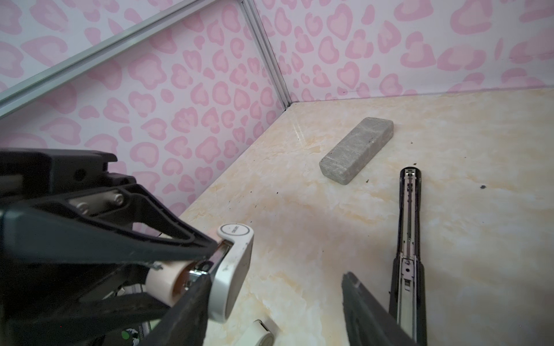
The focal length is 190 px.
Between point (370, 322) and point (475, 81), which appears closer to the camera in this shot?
point (370, 322)

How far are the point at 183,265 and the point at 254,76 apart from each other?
746mm

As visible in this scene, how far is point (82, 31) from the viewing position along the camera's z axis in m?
0.441

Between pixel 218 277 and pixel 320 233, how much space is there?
0.869ft

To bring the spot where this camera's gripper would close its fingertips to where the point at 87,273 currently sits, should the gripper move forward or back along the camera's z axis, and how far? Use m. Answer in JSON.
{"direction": "forward", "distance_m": 0.020}

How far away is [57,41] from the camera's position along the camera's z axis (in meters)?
0.422

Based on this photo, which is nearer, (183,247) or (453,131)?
(183,247)

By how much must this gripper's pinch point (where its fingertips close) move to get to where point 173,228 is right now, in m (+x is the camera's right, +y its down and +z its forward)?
(-0.060, -0.019, 0.023)

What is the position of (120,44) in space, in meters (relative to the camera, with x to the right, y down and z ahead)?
(-0.367, -0.286, 0.459)

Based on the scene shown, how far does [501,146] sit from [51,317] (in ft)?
1.645

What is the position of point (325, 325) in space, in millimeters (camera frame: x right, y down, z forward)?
(62, 178, 242)

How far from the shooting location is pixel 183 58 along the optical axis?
57.7 cm

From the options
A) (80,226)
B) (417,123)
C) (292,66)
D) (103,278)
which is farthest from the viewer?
(292,66)

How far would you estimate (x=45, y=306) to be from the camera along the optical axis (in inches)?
3.54

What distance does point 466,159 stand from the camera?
306 millimetres

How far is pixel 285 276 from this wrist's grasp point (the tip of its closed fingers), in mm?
237

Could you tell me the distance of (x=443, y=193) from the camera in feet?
0.939

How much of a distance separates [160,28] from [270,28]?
1.134ft

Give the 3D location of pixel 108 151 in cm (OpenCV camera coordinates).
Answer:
(-44.0, -5.5, 51.3)

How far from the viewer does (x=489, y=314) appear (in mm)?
190

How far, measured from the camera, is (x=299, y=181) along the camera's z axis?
0.444 m

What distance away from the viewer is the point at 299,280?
29.4 centimetres

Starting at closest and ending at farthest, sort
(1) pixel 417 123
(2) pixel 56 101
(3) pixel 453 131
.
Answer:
(3) pixel 453 131, (1) pixel 417 123, (2) pixel 56 101

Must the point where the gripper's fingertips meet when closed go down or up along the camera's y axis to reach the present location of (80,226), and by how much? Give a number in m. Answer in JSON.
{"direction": "up", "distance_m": 0.029}

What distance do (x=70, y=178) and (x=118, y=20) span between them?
0.575 m

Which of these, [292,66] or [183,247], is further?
[292,66]

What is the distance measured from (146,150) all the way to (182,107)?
0.523 feet
